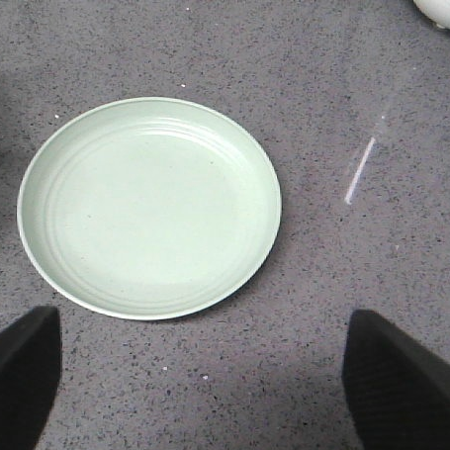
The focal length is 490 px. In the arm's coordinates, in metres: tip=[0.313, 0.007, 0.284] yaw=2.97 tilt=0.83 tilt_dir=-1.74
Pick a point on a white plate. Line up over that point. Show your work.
White plate: at (149, 207)
Where the gripper would land: (200, 423)
Gap right in the image ≈ -0.044 m
Gap up in the image ≈ 0.159 m
Image right, in the arm's axes = (cos(yaw), sin(yaw)) = (cos(2.97), sin(2.97)) = (-0.985, 0.171)
Image up, in the arm's axes = (-sin(yaw), cos(yaw)) = (-0.171, -0.985)
Move = gap right × image right + gap up × image up = -0.044 × (-0.985, 0.171) + 0.159 × (-0.171, -0.985) = (0.016, -0.164) m
Target = tip + move = (0.313, 0.007) + (0.016, -0.164) = (0.329, -0.157) m
Distance to move = √(0.016² + (-0.164)²) = 0.165 m
Lined up before the move (within 0.02 m)? 0.165 ≥ 0.02, so no
